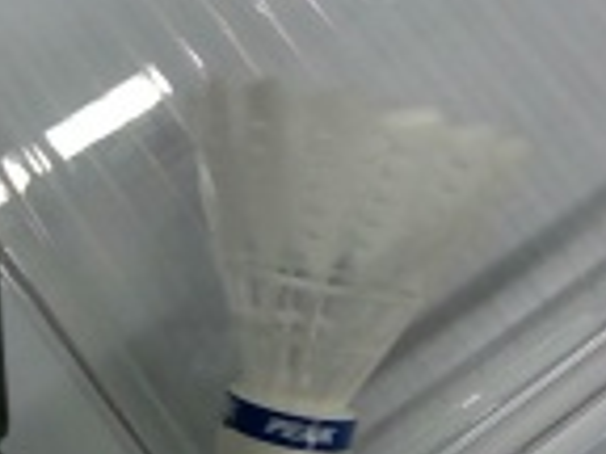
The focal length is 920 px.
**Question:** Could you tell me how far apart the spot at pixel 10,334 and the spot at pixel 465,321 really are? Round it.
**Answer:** It's about 10 cm.

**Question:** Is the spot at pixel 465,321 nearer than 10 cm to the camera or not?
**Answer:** No

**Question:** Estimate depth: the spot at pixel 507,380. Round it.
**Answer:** Looks like 20 cm.

